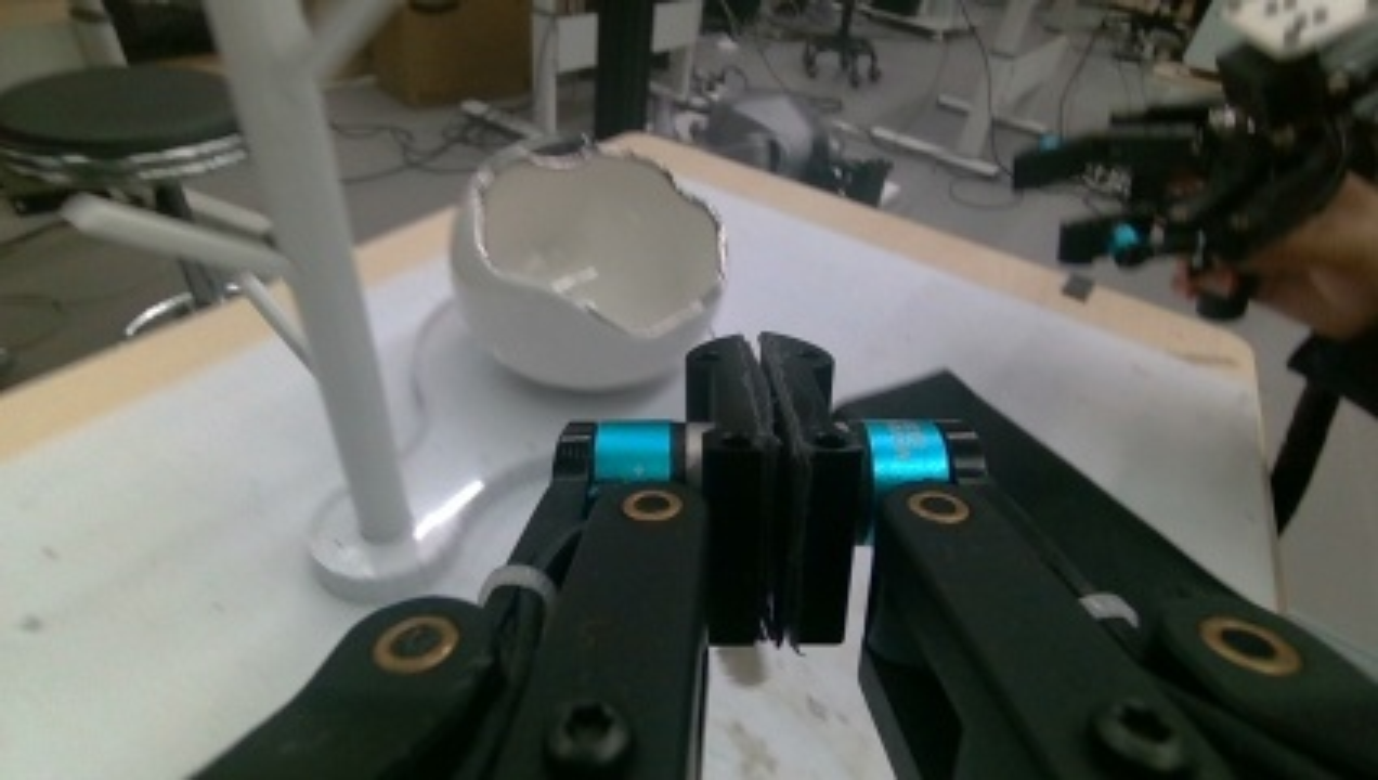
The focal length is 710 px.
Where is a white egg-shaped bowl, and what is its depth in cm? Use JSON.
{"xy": [589, 271], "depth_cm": 40.2}
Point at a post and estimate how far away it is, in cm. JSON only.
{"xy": [316, 277], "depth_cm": 20.6}
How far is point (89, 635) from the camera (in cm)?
25.0
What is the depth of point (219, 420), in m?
0.336
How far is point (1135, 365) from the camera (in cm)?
47.5
